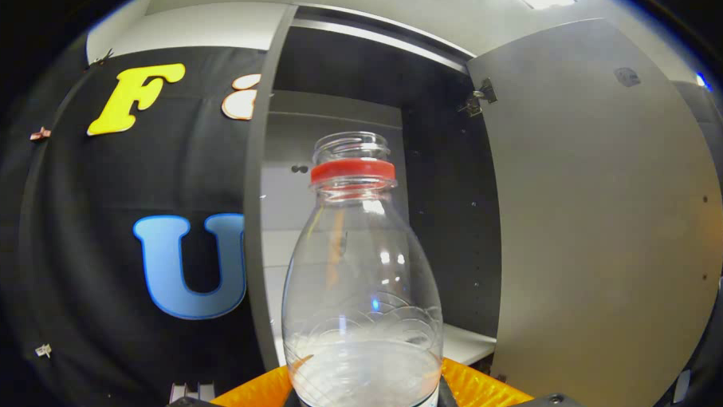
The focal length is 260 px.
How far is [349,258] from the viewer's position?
0.256 feet

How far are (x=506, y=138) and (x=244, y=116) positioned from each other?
707mm

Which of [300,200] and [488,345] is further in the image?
[300,200]

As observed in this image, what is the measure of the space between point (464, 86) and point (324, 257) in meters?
0.499

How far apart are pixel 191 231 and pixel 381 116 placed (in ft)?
1.921

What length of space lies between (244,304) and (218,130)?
55.4cm

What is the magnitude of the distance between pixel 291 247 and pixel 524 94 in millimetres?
519

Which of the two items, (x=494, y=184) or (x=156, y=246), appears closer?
(x=494, y=184)

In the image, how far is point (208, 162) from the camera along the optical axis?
0.600 metres

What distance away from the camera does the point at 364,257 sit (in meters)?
0.078

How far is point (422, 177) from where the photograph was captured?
578 mm

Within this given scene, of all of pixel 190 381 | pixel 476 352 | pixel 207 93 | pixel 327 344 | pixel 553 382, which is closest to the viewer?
pixel 327 344

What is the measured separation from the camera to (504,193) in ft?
1.150

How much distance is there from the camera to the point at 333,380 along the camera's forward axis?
2.52 inches

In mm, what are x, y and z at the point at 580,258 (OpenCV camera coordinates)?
(275, 65, 225)

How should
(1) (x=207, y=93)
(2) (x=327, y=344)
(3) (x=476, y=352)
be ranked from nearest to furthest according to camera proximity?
1. (2) (x=327, y=344)
2. (3) (x=476, y=352)
3. (1) (x=207, y=93)

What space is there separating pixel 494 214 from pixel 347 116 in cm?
42.8

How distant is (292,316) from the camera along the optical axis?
76 millimetres

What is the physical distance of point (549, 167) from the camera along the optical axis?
277 mm

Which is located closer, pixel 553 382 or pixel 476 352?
pixel 553 382

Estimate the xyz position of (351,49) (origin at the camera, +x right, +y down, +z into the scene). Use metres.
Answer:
(-0.019, -0.307, 0.370)

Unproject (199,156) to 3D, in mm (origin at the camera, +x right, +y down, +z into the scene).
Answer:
(-440, -161, 591)

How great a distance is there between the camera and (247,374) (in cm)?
48.8
